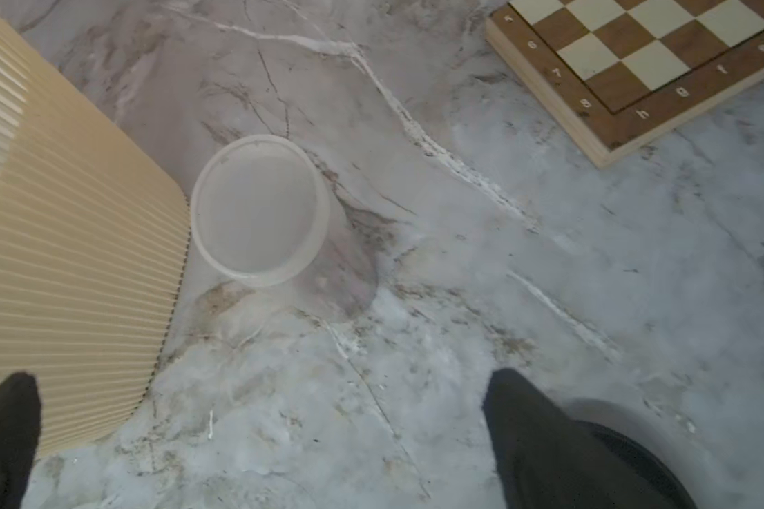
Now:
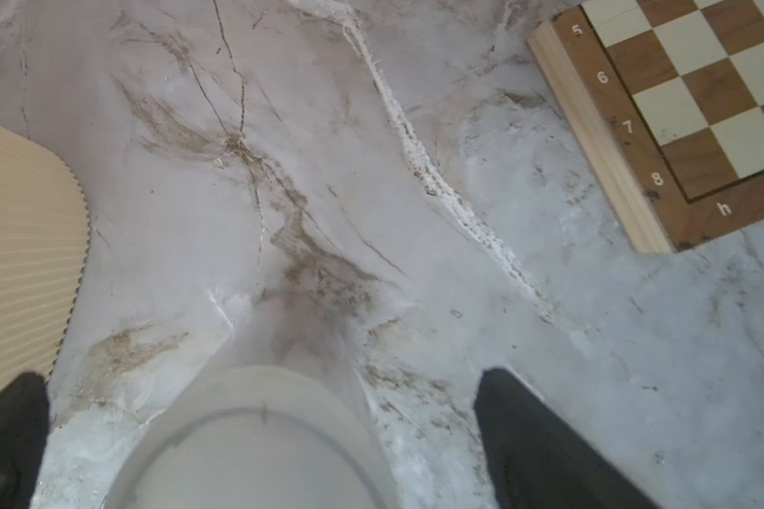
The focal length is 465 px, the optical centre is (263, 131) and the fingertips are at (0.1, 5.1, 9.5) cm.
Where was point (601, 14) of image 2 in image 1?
[524, 5]
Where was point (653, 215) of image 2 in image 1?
[588, 128]
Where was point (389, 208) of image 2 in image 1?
[398, 171]
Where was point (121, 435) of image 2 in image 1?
[221, 359]
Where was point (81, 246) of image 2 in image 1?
[185, 230]
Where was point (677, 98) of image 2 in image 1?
[591, 47]
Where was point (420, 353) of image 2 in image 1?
[435, 270]
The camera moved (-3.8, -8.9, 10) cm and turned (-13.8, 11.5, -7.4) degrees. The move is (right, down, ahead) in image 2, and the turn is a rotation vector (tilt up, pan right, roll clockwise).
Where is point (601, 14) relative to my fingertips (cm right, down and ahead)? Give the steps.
Same point in image 1: (524, 5)
Lens distortion: small
With the camera's turn undone = (524, 5) rotated by (13.8, -11.5, 7.4) degrees = (449, -77)
Parallax in x = 449 - 601 = -152 px
Pixels from centre = 449 - 263 = 186 px
Depth = (focal length * move right - pixels from centre * move ahead) / parallax = (465 * (-3.8) - 186 * 10) / (-152) = (-1767 - 1860) / (-152) = -3627 / (-152) = 23.9 cm
Right of the camera ≈ 17.4 cm
Down from the camera ≈ -5.6 cm
From the fingertips = (right, down, depth) - fingertips = (17.4, -5.6, 23.9) - (0.1, 5.1, 9.5) = (17.3, -10.7, 14.4) cm
Between the fingers? no
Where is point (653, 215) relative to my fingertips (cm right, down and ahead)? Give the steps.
Same point in image 1: (588, 128)
Lens distortion: small
With the camera's turn undone = (588, 128) rotated by (13.8, -11.5, 7.4) degrees = (474, 53)
Parallax in x = 474 - 653 = -179 px
Pixels from centre = 474 - 263 = 211 px
Depth = (focal length * move right - pixels from centre * move ahead) / parallax = (465 * (-3.8) - 211 * 10) / (-179) = (-1767 - 2110) / (-179) = -3877 / (-179) = 21.7 cm
Right of the camera ≈ 18.2 cm
Down from the camera ≈ 3.7 cm
From the fingertips = (right, down, depth) - fingertips = (18.2, 3.7, 21.7) - (0.1, 5.1, 9.5) = (18.1, -1.4, 12.2) cm
Between the fingers? no
